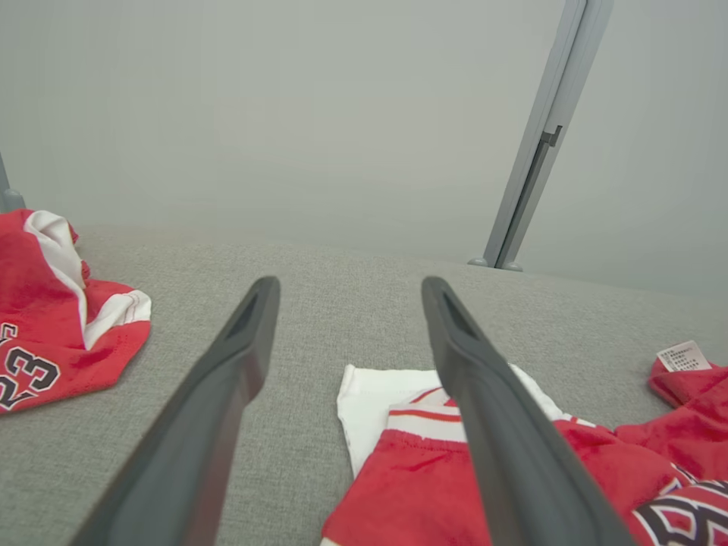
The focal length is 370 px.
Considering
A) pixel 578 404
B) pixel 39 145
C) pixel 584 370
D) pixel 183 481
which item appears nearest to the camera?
pixel 183 481

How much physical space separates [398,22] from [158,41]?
382 mm

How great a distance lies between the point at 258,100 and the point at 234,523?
1.993 ft

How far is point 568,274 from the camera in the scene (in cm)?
73.8

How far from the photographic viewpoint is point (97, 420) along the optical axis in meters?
0.200

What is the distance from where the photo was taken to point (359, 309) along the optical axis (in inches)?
12.48

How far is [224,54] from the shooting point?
22.66 inches

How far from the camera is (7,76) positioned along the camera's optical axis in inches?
23.87

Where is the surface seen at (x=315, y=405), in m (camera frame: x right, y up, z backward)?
(-0.029, -0.080, -0.226)

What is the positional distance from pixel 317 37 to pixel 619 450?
2.035 ft

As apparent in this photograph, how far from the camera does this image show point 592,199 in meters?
0.660

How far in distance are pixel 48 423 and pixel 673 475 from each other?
0.318 m

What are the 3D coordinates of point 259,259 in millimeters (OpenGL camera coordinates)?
(-106, 13, -378)

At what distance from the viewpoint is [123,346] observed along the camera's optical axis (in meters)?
0.238

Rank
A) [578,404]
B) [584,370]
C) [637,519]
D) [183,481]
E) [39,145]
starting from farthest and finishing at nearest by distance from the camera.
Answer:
[39,145], [584,370], [578,404], [637,519], [183,481]

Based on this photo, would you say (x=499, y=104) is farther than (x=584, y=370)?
Yes

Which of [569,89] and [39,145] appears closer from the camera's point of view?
[569,89]

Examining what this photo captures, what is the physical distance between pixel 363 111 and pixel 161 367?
0.512 m

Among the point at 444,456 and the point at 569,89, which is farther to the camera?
the point at 569,89

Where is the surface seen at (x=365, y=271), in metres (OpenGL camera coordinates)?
(0.002, 0.002, -0.386)

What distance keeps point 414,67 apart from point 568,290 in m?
0.406

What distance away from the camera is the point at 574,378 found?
0.892 feet

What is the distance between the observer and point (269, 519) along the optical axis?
0.559ft
